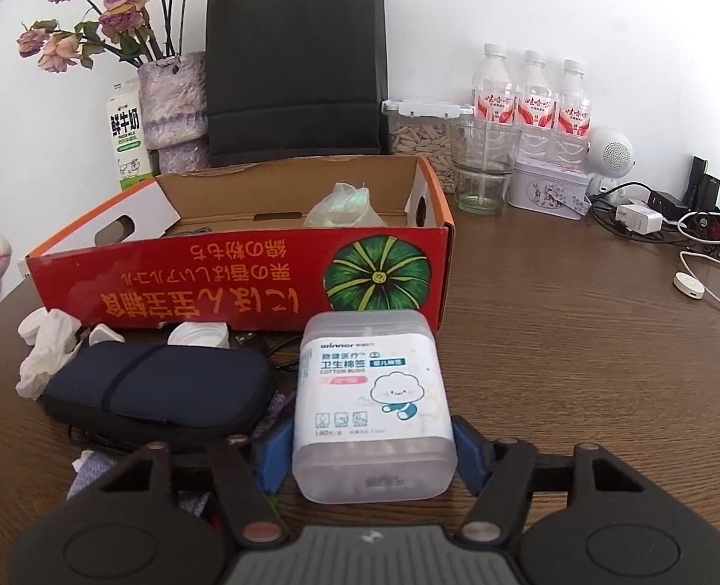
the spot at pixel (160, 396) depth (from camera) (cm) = 14
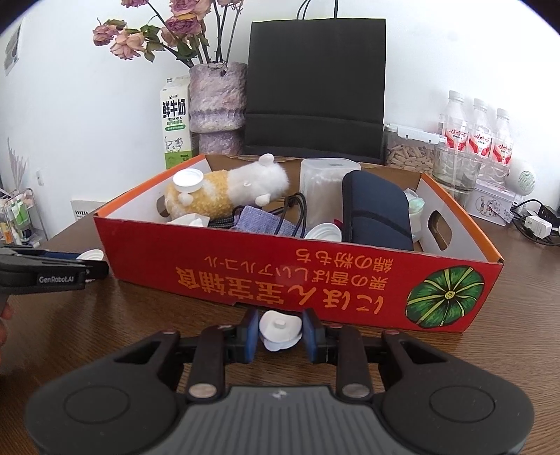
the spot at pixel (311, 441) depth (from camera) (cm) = 4
